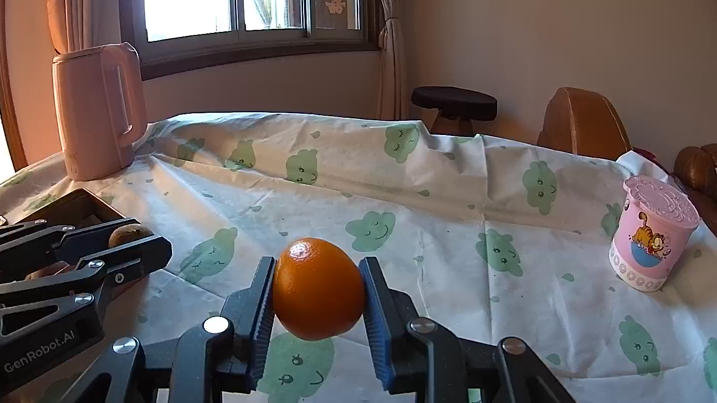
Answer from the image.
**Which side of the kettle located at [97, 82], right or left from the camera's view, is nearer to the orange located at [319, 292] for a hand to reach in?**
right

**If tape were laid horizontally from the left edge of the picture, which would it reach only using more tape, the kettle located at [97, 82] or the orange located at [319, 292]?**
the orange

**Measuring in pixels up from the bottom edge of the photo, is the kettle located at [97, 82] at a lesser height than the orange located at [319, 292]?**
no

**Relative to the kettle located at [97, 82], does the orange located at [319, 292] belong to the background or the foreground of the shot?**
the foreground

